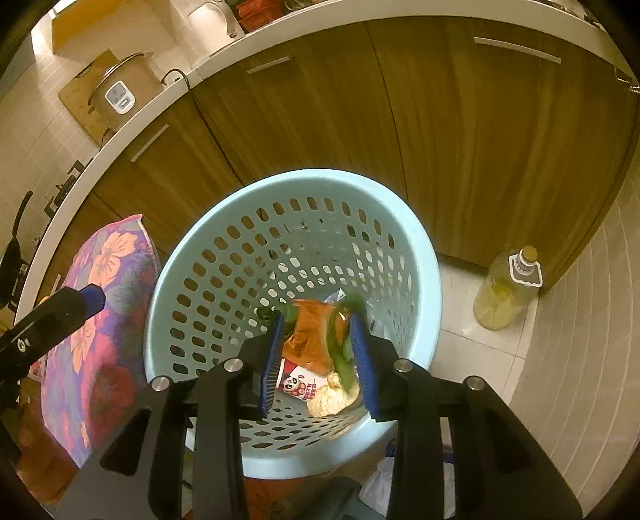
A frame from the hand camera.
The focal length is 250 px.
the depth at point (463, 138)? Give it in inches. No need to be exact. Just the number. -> 14
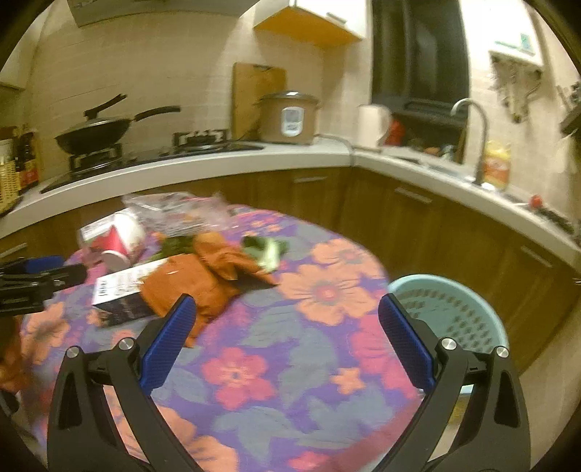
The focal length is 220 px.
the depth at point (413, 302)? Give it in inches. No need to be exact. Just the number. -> 16
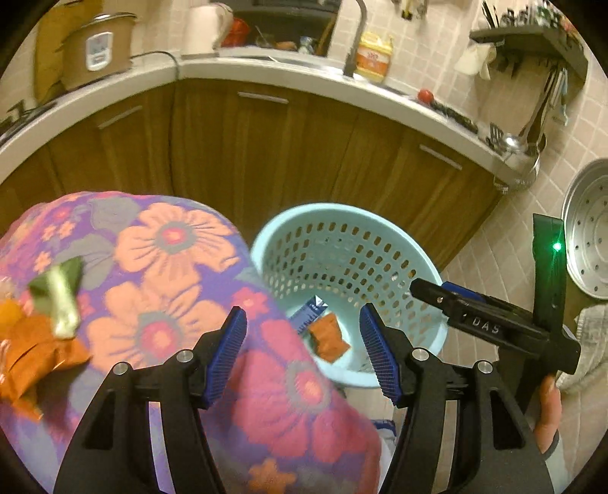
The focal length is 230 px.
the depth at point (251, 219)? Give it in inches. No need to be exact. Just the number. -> 33
